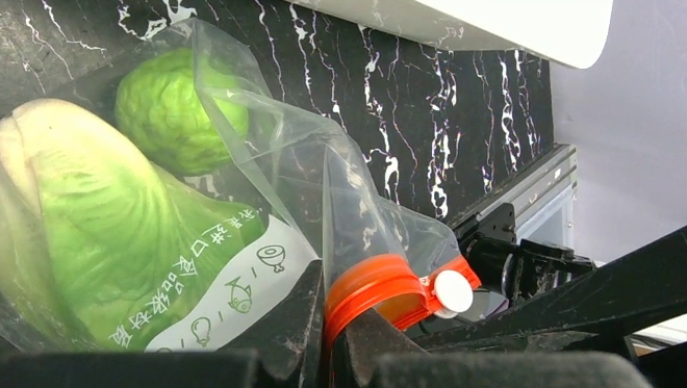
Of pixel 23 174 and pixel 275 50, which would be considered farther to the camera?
pixel 275 50

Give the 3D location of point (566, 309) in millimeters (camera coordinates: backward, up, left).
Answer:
(-154, -40, -77)

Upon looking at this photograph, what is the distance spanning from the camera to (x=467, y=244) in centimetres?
54.4

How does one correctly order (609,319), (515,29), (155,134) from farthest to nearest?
(515,29)
(155,134)
(609,319)

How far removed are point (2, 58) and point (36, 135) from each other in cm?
7.0

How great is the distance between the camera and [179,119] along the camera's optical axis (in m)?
0.249

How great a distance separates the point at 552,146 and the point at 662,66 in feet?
0.536

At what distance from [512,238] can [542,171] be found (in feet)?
0.402

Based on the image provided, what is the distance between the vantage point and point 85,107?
262mm

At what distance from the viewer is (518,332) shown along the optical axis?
0.520 feet

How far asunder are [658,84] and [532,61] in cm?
16.1

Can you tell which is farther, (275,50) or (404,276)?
(275,50)

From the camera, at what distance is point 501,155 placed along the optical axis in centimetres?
58.0

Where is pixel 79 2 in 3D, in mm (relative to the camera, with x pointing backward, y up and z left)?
(-258, 111, 152)

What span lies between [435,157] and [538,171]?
241mm

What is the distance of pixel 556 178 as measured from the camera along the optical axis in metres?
0.694

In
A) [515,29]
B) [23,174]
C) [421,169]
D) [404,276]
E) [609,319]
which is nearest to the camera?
[404,276]

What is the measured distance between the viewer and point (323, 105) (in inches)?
15.11

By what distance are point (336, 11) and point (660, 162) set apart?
0.535 meters

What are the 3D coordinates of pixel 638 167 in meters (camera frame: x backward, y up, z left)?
(-0.646, 0.037, -0.421)

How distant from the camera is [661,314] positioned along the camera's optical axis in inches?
5.49

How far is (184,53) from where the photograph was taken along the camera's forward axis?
0.282 m

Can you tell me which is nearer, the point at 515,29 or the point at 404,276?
the point at 404,276
